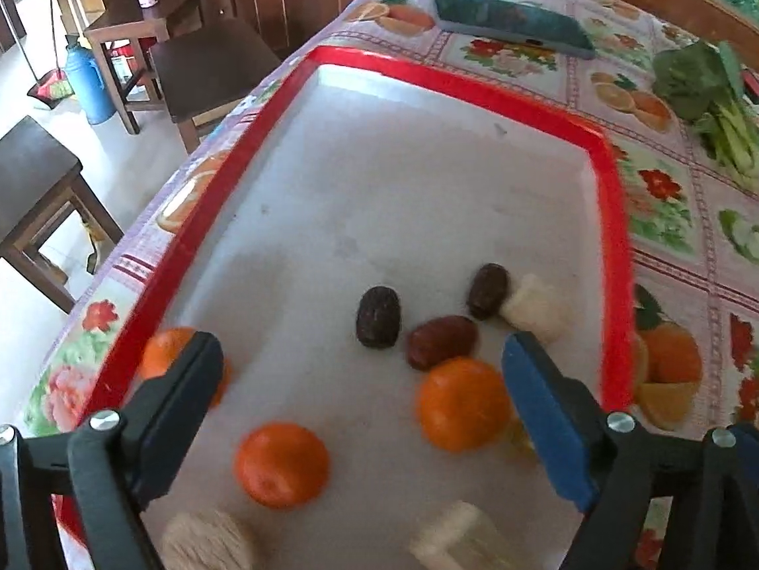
(1) How much is the distance from the white chunk near x=456, y=547 to the dark flat phone-like slab near x=512, y=24 in centimetres?
Solution: 39.8 centimeters
(2) Do you know how wide the dark date near x=379, y=316 is in centimetres?
Solution: Probably around 1.9 centimeters.
(3) distance from camera to the red-rimmed white tray near x=607, y=192 in centimetres?
Solution: Roughly 20.5 centimeters.
(4) Any idea how far the red date near x=440, y=342 is from the dark date near x=379, y=316 in centimetres?
Solution: Best guess: 2.7 centimeters.
(5) How far away does the white chunk near x=456, y=547 sit from the point where this was shot in centimetres?
Solution: I'd say 10.1 centimeters.
